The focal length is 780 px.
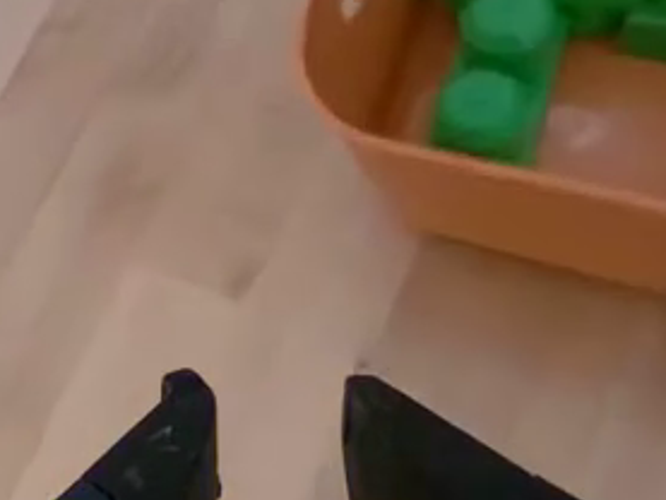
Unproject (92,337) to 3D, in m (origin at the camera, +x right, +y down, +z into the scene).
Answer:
(-0.085, 0.031, 0.264)

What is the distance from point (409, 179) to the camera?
8.04 inches

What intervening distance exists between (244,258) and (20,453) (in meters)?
0.102

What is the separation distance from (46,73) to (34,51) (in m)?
0.014

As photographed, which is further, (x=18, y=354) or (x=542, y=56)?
(x=18, y=354)

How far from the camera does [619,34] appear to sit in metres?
0.269

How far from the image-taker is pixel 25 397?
0.259 metres

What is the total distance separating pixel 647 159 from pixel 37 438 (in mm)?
216

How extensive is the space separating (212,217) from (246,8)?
0.090 metres

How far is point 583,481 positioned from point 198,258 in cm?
13.8

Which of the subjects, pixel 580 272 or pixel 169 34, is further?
pixel 169 34

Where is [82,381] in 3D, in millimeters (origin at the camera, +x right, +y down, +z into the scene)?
(-87, 45, 259)

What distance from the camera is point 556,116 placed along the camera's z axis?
267 millimetres

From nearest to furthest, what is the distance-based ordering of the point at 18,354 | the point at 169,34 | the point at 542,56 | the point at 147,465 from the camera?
the point at 147,465
the point at 542,56
the point at 18,354
the point at 169,34

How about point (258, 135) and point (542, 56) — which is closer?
point (542, 56)

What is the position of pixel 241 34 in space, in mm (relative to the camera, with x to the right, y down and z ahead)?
(-36, -83, 304)

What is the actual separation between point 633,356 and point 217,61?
17.8 cm

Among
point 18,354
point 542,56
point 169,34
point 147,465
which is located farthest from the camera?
point 169,34

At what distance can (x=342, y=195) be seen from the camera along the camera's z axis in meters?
0.271

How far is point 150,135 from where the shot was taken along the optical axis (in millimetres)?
293

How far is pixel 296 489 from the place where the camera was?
236 millimetres

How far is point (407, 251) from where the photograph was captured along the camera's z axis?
0.260 metres

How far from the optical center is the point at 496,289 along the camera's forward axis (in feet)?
0.823
